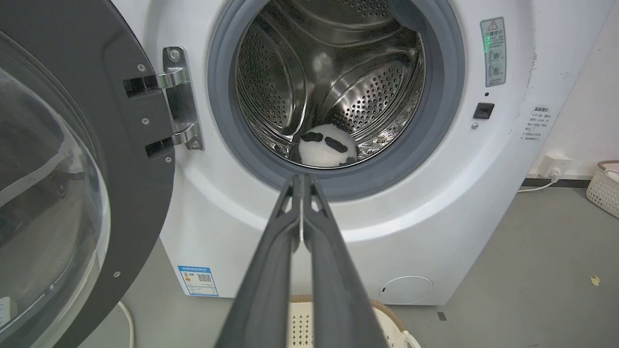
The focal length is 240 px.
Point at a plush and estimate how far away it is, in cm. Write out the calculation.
Pixel: (327, 150)
Edges: (294, 145), (356, 145)
Apparent size = 356 − 294 = 62 px
Physical size ≈ 14.3 cm
Distance from the camera = focal length × physical size / apparent size = 240 × 14.3 / 62 = 55.4 cm
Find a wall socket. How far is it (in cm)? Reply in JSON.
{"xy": [551, 165], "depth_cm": 91.3}
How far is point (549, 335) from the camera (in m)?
0.498
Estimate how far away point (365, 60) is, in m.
0.635
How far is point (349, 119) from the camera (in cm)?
71.1
